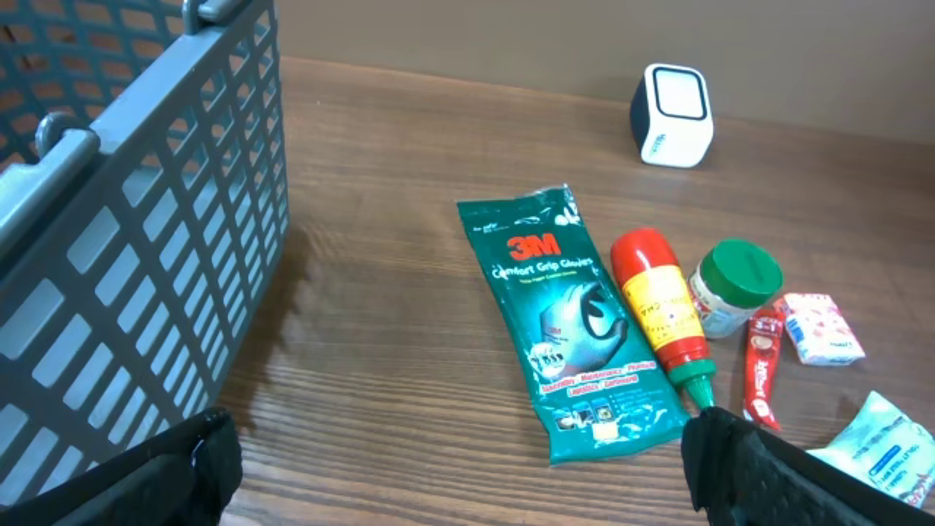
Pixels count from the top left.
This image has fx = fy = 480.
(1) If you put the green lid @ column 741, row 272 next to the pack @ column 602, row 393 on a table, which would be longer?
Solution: The pack.
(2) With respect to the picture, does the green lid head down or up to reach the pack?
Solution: Down.
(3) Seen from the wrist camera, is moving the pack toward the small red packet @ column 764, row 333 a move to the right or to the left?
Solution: Right.
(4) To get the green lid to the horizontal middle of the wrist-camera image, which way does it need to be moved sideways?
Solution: Left.
